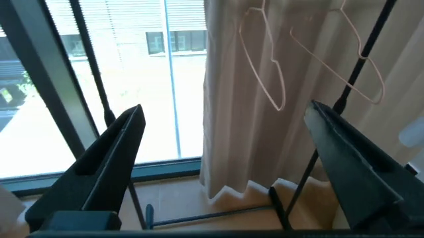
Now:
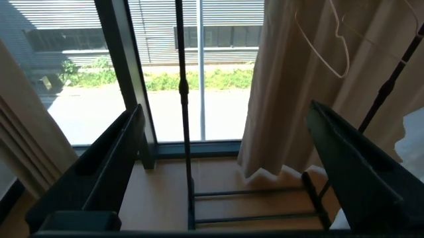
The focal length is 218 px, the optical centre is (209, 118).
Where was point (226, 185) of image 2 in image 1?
[189, 208]
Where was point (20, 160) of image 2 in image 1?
out of view
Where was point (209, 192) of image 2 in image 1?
[170, 218]
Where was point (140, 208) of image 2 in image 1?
out of view
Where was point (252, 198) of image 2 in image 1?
[216, 221]
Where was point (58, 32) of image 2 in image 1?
out of view
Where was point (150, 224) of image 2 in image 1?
out of view
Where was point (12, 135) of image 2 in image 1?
out of view
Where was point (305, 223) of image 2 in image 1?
out of view
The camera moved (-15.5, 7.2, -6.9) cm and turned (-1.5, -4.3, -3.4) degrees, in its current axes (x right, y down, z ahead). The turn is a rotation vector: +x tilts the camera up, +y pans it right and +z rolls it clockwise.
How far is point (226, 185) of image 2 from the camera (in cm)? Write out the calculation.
Same point in image 1: (189, 208)
Lens distortion: small
With the camera's turn undone = (189, 208) rotated by (1.5, 4.3, 3.4) degrees = (200, 200)
Parallax in x = 200 − 226 = -26 px
Pixels from centre = 200 − 209 = -9 px
Depth = (focal length × move right − pixels from centre × move ahead) / parallax = (218 × (-15.5) − (-9) × (-6.9)) / (-26) = (-3379 − 62.1) / (-26) = -3441.1 / (-26) = 132.3 cm
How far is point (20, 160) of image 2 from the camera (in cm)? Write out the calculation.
Same point in image 1: out of view, so can't triangulate
Estimated depth ≈ 113.7 cm
